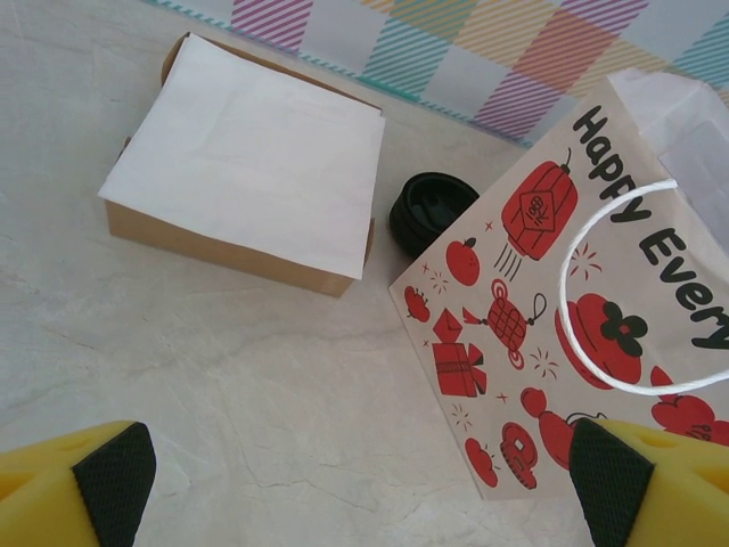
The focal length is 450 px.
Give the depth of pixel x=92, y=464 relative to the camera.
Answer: about 0.074 m
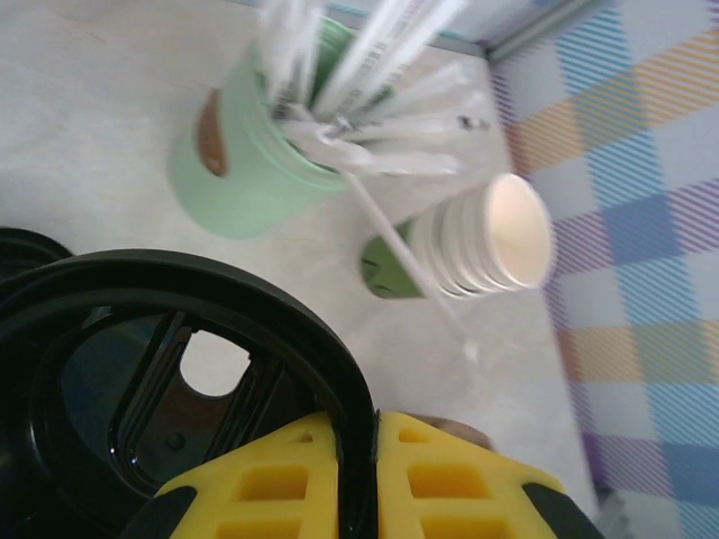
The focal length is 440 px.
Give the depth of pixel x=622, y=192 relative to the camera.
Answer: about 0.625 m
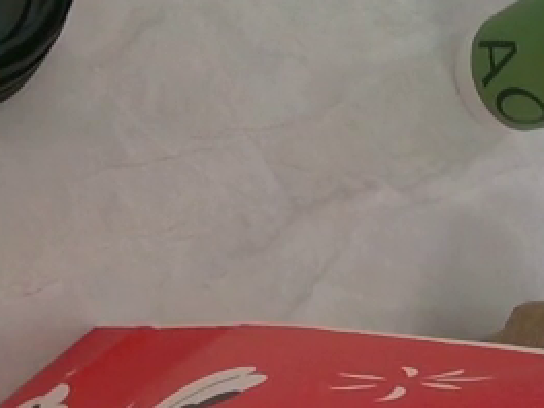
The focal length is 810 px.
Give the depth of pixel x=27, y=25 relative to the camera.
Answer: about 0.280 m
